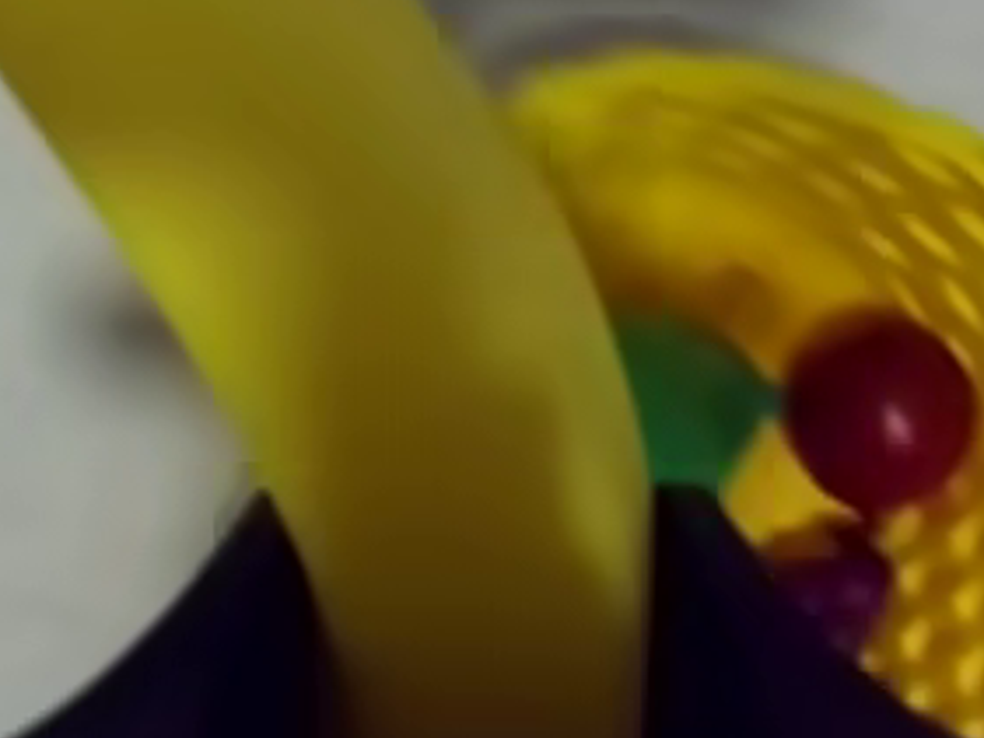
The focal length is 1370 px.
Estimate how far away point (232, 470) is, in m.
0.33
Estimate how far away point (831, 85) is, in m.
0.24
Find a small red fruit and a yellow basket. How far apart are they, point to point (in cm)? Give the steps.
Small red fruit: at (880, 393), depth ≈ 30.8 cm
Yellow basket: at (782, 204), depth ≈ 31.5 cm
Gap in the image plane ≈ 4.9 cm
Depth gap = 31.5 - 30.8 = 0.7 cm
Distance = √(gap in the image plane² + depth gap²) = √(4.9² + 0.7²) = 4.9 cm
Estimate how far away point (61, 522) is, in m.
0.32
